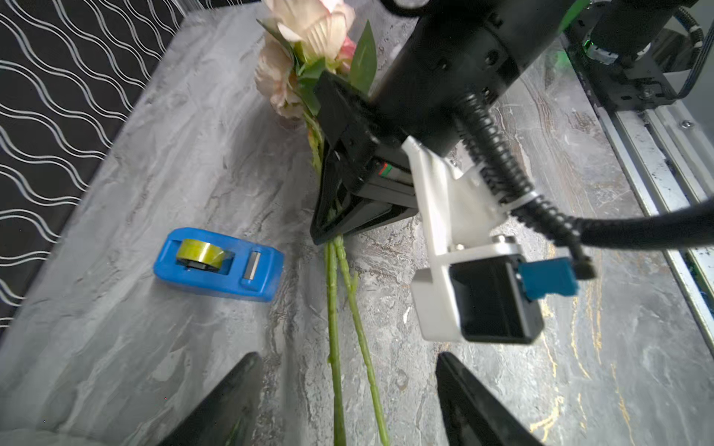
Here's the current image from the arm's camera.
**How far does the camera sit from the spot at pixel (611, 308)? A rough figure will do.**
The distance from the camera to the spot at pixel (611, 308) is 22 cm.

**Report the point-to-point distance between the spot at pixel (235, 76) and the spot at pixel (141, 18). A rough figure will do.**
Going straight from the spot at pixel (235, 76) to the spot at pixel (141, 18) covers 24 cm.

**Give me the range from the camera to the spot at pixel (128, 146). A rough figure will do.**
From the viewpoint of this photo, the spot at pixel (128, 146) is 38 cm away.

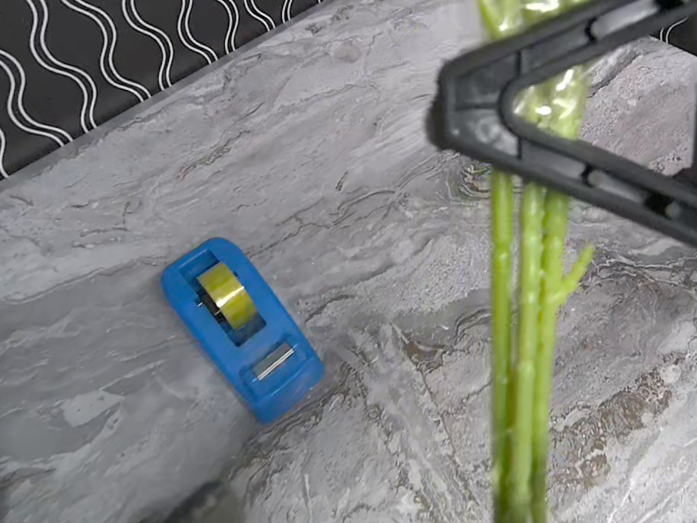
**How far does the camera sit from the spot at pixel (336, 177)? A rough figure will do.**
The distance from the camera to the spot at pixel (336, 177) is 48 cm.

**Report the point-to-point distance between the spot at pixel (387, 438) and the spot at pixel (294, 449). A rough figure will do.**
Going straight from the spot at pixel (387, 438) to the spot at pixel (294, 449) covers 6 cm.

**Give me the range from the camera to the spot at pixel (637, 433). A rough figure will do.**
From the viewpoint of this photo, the spot at pixel (637, 433) is 33 cm away.

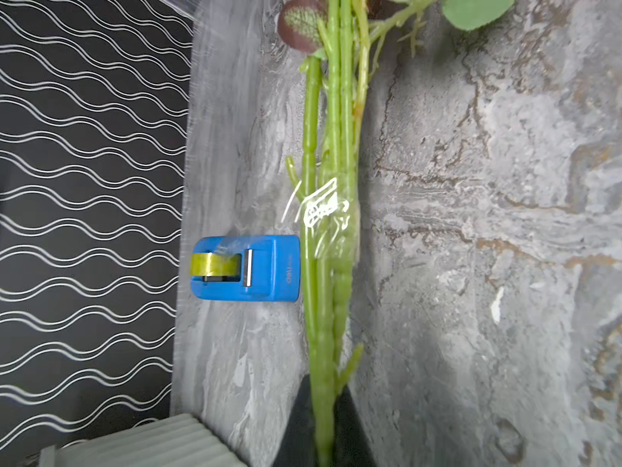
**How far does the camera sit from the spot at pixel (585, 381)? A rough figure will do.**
The distance from the camera to the spot at pixel (585, 381) is 9 cm.

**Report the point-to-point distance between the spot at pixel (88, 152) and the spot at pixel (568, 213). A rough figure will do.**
Going straight from the spot at pixel (88, 152) to the spot at pixel (568, 213) covers 55 cm.

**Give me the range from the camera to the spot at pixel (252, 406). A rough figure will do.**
From the viewpoint of this photo, the spot at pixel (252, 406) is 26 cm away.

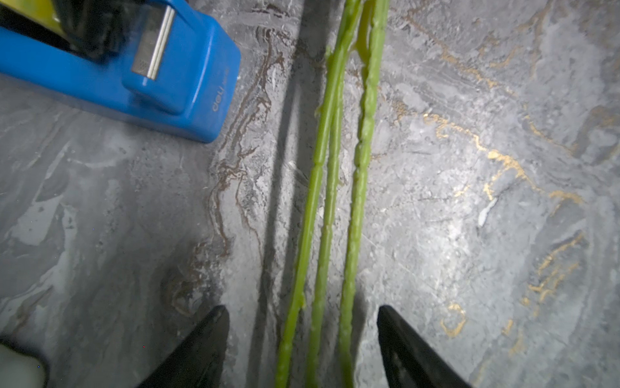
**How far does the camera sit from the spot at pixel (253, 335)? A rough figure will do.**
The distance from the camera to the spot at pixel (253, 335) is 11 cm.

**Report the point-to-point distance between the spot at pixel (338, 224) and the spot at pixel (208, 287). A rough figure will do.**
Going straight from the spot at pixel (338, 224) to the spot at pixel (208, 287) covers 8 cm.

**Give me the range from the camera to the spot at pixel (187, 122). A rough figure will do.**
From the viewpoint of this photo, the spot at pixel (187, 122) is 9 cm away.

